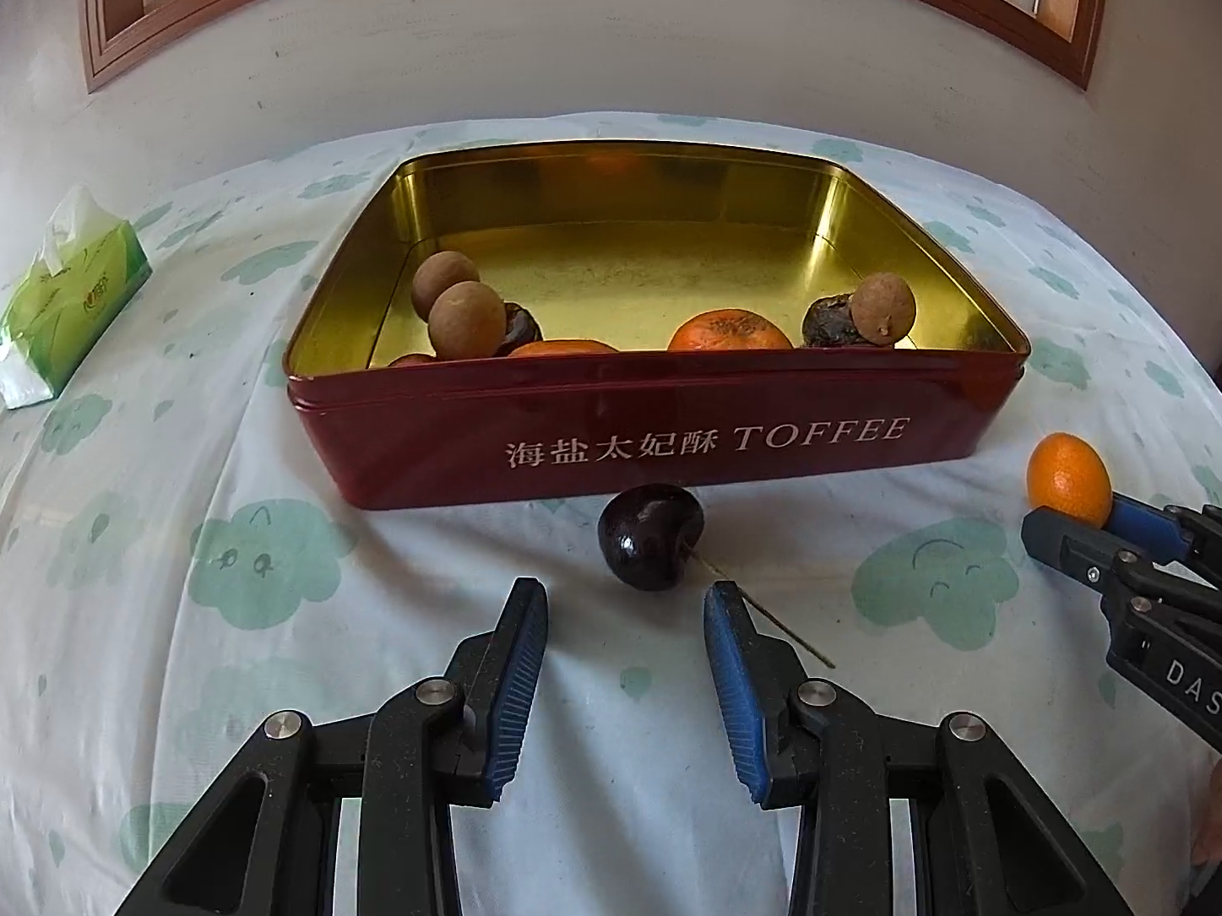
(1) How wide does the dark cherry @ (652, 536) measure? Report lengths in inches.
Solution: 1.0 inches
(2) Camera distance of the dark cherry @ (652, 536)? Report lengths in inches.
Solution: 4.8 inches
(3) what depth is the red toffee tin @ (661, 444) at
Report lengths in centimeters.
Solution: 13.8 centimeters
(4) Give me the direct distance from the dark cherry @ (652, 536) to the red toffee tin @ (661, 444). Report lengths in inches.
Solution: 1.1 inches
